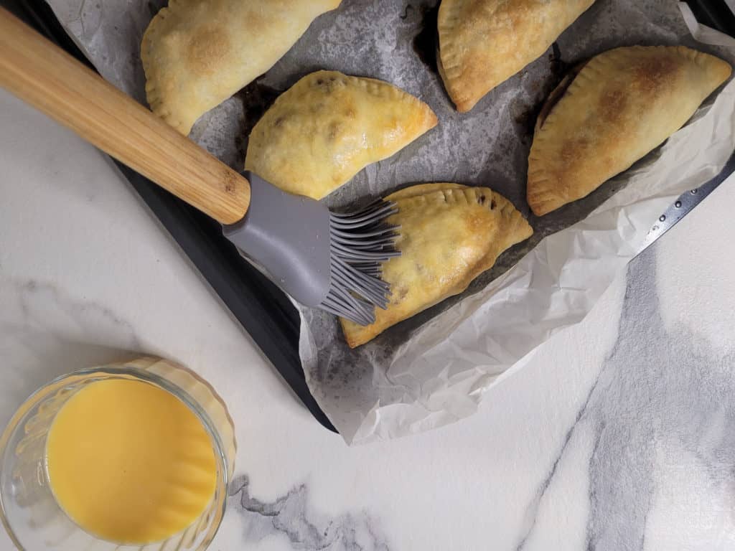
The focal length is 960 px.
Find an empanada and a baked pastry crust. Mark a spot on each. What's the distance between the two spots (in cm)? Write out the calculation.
Empanada: at (614, 117), depth ≈ 47.5 cm
Baked pastry crust: at (441, 248), depth ≈ 48.2 cm
Offset in the image plane ≈ 10.7 cm
Depth offset = 48.2 - 47.5 = 0.7 cm
Distance = √(offset in the image plane² + depth offset²) = √(10.7² + 0.7²) = 10.7 cm
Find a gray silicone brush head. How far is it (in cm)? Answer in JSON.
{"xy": [319, 249], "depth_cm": 43.4}
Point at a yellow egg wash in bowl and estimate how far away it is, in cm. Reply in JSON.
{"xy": [130, 461], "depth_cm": 45.7}
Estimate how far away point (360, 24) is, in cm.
47.9
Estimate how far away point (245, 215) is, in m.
0.401
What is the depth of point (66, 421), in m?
0.455
